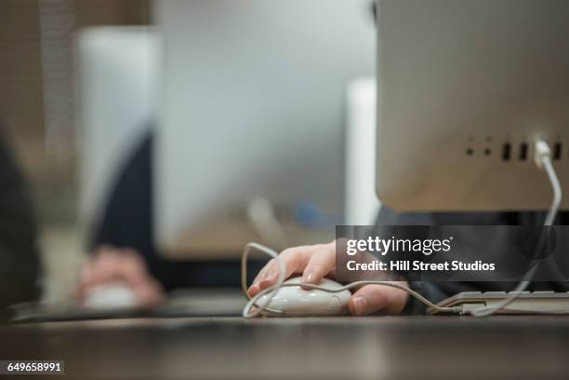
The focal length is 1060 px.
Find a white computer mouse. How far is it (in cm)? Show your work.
Pixel: (308, 300)
Edge pixels: (257, 303), (349, 299)
Apparent span = √((349 - 257)² + (303 - 299)²) = 92 px
True span ≈ 9.5 cm
Depth = focal length · true span / apparent span = 1060 · 9.5 / 92 = 109.5 cm
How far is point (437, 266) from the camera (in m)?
1.098
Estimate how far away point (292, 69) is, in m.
1.639
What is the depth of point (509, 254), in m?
1.091
